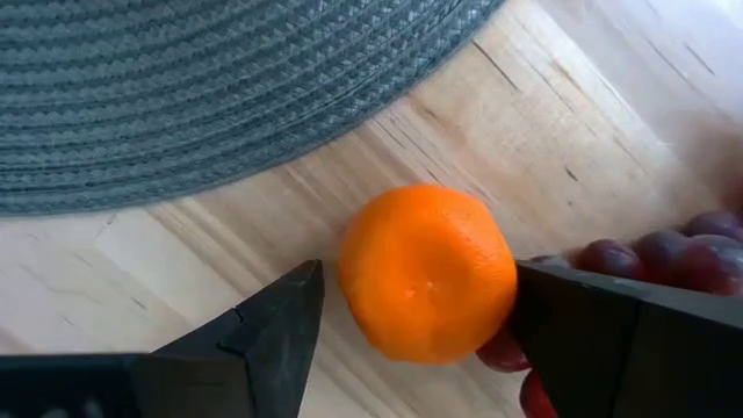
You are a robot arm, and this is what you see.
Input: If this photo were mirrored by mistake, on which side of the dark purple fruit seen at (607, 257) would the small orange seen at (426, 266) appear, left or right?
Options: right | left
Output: right
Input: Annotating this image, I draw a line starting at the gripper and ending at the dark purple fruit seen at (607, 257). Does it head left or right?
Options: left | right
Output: right
